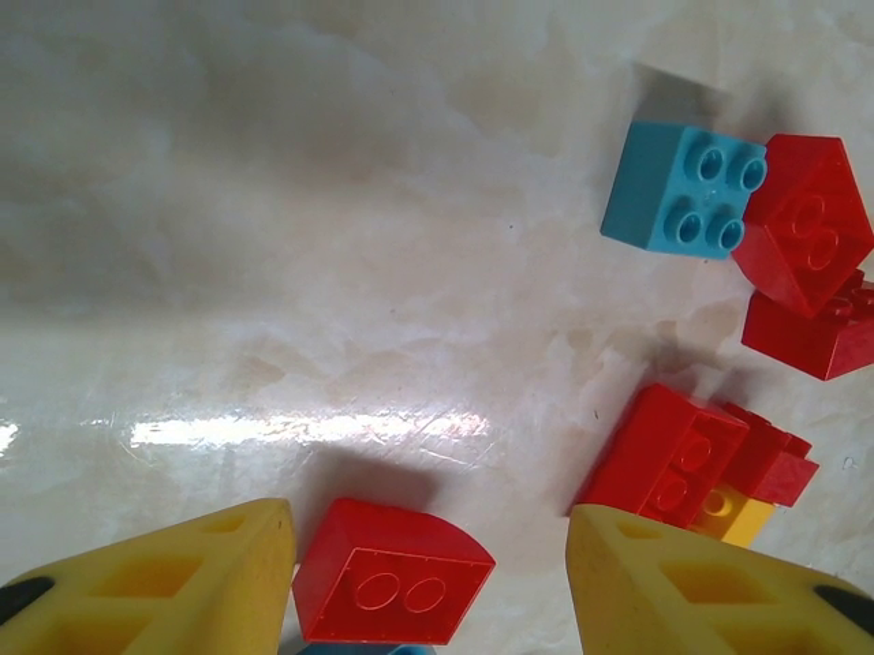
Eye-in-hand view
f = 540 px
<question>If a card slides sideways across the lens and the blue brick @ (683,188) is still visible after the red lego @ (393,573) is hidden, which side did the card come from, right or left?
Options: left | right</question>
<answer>left</answer>
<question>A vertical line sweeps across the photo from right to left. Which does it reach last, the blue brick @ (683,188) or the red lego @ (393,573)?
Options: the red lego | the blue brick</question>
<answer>the red lego</answer>
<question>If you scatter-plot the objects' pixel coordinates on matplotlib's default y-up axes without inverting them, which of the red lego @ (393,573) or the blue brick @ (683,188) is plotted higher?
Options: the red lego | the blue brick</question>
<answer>the red lego</answer>
